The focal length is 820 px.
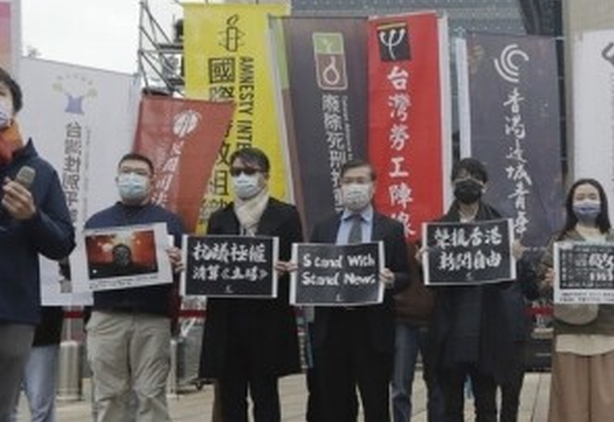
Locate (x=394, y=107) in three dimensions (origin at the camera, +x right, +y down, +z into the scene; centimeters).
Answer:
(71, -83, 660)

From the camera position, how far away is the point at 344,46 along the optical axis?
704cm

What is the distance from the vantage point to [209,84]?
763cm

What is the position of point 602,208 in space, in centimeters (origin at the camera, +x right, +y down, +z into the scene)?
(194, -2, 519)

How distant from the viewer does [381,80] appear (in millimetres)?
6695

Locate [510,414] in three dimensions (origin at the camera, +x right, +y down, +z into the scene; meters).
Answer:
(1.68, 1.68, 6.49)

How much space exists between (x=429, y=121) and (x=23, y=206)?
3577 millimetres

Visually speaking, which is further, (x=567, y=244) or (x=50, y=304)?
(x=50, y=304)

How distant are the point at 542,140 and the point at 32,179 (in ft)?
13.4

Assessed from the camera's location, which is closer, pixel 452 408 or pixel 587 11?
pixel 452 408

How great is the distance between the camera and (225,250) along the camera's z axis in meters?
5.19

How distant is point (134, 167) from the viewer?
18.5 feet

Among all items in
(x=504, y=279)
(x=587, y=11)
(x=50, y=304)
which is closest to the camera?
(x=504, y=279)

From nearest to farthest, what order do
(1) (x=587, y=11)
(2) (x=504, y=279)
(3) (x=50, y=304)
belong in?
(2) (x=504, y=279) < (3) (x=50, y=304) < (1) (x=587, y=11)

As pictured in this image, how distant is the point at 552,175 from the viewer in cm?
638

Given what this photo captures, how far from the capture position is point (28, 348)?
13.1 feet

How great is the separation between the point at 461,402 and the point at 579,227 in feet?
4.64

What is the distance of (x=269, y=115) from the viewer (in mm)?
7488

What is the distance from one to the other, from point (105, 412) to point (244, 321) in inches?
43.6

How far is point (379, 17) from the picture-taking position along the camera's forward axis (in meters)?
6.97

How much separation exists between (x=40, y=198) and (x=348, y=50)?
3633 mm

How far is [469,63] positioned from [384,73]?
70cm

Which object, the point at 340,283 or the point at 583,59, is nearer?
the point at 340,283
